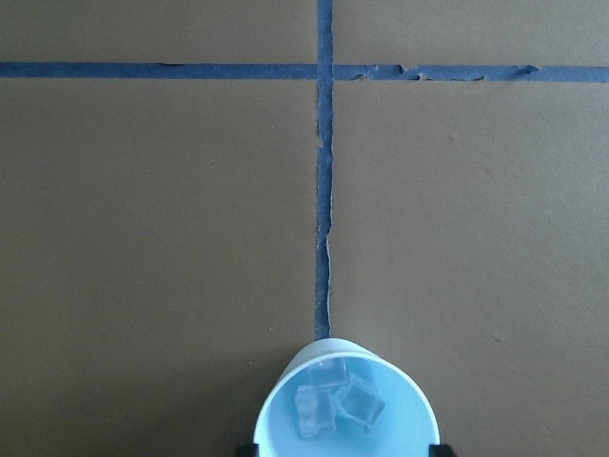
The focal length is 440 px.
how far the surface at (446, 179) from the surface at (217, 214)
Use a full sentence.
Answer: The real-world distance between the surface at (446, 179) and the surface at (217, 214) is approximately 5.6 in.
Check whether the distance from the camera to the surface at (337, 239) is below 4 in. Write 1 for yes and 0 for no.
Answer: 0
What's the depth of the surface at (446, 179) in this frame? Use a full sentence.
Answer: The image puts the surface at (446, 179) at a depth of 10.7 in.
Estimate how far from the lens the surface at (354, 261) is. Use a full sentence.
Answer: The surface at (354, 261) appears at a camera distance of 10.6 in.
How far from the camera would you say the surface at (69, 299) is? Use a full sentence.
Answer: The surface at (69, 299) appears at a camera distance of 10.5 in.
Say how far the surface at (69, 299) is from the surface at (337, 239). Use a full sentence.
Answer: distance from the surface at (69, 299) to the surface at (337, 239) is roughly 6.5 in
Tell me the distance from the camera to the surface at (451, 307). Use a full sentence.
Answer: Along the camera's viewing axis, the surface at (451, 307) is 10.5 in out.
